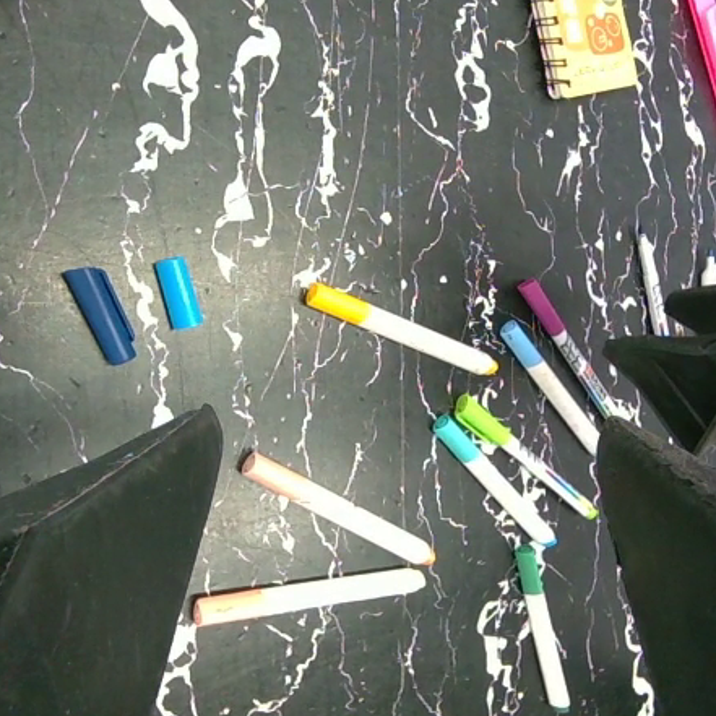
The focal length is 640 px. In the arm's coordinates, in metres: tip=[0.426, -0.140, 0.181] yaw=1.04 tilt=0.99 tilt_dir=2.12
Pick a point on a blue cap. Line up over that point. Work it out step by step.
Blue cap: at (90, 284)
Where the gripper would land: (195, 376)
Offset right in the image ≈ -0.044 m
Offset up in the image ≈ 0.039 m
Image right, in the arm's axes = (cos(yaw), sin(yaw)) = (cos(1.04), sin(1.04)) = (0.506, 0.862)
Image up, in the arm's axes = (-sin(yaw), cos(yaw)) = (-0.862, 0.506)
Move = offset right · image right + offset up · image up = -0.044 · (0.506, 0.862) + 0.039 · (-0.862, 0.506) = (-0.056, -0.018) m
Target = tip + move = (0.426, -0.140) + (-0.056, -0.018) = (0.370, -0.158) m
Length of the move = √((-0.056)² + (-0.018)²) = 0.059 m
Already lined up (within 0.02 m)? 0.059 ≥ 0.02, so no
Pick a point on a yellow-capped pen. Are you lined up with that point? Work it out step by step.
Yellow-capped pen: at (323, 299)
Where the gripper would land: (195, 376)
Offset right in the image ≈ 0.059 m
Offset up in the image ≈ 0.036 m
Image right, in the arm's axes = (cos(yaw), sin(yaw)) = (cos(1.04), sin(1.04)) = (0.506, 0.862)
Image up, in the arm's axes = (-sin(yaw), cos(yaw)) = (-0.862, 0.506)
Move = offset right · image right + offset up · image up = 0.059 · (0.506, 0.862) + 0.036 · (-0.862, 0.506) = (-0.001, 0.069) m
Target = tip + move = (0.426, -0.140) + (-0.001, 0.069) = (0.425, -0.071) m
Length of the move = √((-0.001)² + 0.069²) = 0.069 m
Lined up (within 0.02 m)? 0.069 ≥ 0.02, so no
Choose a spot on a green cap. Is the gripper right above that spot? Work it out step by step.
Green cap: at (473, 414)
Where the gripper would land: (195, 376)
Offset right in the image ≈ 0.152 m
Offset up in the image ≈ -0.028 m
Image right, in the arm's axes = (cos(yaw), sin(yaw)) = (cos(1.04), sin(1.04)) = (0.506, 0.862)
Image up, in the arm's axes = (-sin(yaw), cos(yaw)) = (-0.862, 0.506)
Move = offset right · image right + offset up · image up = 0.152 · (0.506, 0.862) + (-0.028) · (-0.862, 0.506) = (0.101, 0.117) m
Target = tip + move = (0.426, -0.140) + (0.101, 0.117) = (0.527, -0.023) m
Length of the move = √(0.101² + 0.117²) = 0.155 m
Lined up (within 0.02 m)? 0.155 ≥ 0.02, so no
